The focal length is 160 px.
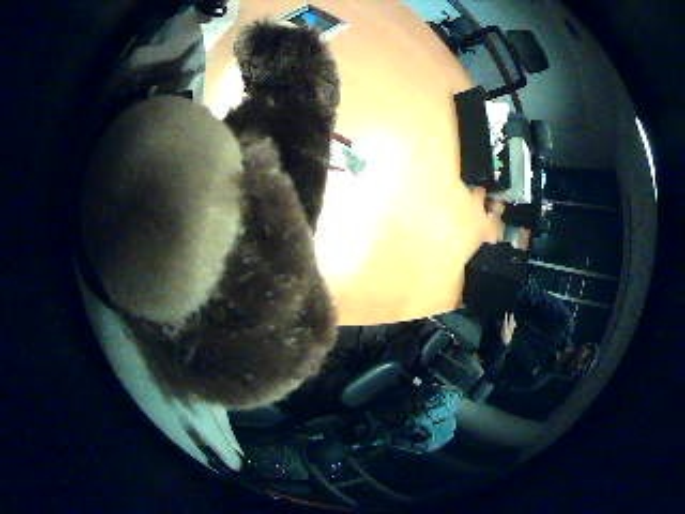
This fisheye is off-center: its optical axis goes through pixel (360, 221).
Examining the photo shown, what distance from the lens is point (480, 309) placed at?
670mm

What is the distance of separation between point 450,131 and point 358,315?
26.96 inches

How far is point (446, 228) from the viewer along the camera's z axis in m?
0.532

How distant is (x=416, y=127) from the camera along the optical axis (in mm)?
409

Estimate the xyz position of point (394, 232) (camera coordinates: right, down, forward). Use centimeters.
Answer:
(8.1, 3.3, 40.2)

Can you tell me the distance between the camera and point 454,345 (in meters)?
1.480

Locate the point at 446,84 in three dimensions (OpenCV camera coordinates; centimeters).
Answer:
(35.1, -56.7, 49.1)

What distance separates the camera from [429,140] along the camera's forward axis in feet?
1.451

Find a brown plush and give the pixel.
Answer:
(230, 279)

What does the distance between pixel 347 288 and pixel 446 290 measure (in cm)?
48.6

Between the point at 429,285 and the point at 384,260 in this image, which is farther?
the point at 429,285

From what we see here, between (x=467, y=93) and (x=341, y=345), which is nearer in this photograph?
(x=467, y=93)

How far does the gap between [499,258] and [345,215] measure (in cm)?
77.5

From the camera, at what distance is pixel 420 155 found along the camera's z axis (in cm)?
42.7

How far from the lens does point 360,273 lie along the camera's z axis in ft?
1.184

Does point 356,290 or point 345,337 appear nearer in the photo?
point 356,290

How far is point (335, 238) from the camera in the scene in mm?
320

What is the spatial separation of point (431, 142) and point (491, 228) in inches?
31.12
